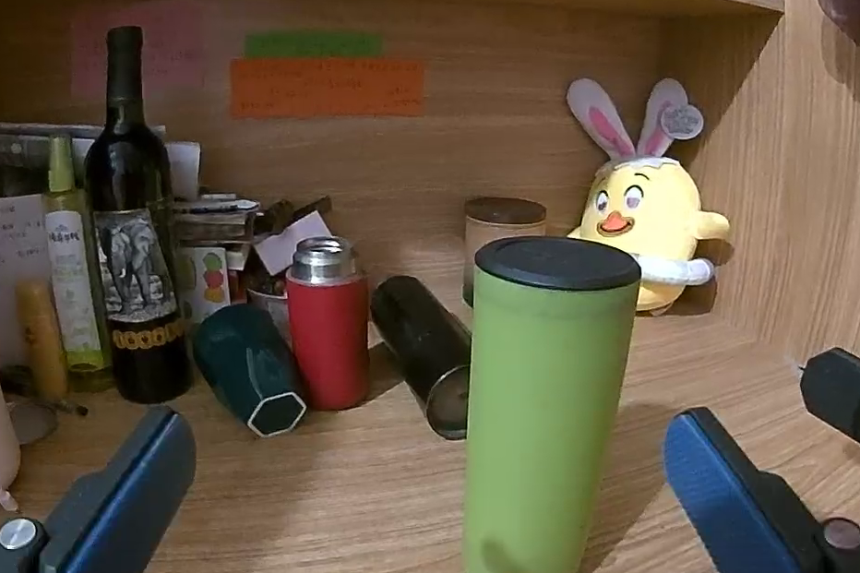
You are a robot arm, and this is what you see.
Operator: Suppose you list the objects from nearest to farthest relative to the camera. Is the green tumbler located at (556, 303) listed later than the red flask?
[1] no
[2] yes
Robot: 1
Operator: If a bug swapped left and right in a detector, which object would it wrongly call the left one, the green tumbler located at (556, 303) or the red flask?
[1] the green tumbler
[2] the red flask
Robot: 1
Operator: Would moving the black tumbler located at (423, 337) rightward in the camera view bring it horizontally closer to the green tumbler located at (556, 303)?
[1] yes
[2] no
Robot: 1
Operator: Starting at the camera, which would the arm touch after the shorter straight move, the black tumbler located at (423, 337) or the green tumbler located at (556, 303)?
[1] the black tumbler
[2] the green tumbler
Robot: 2
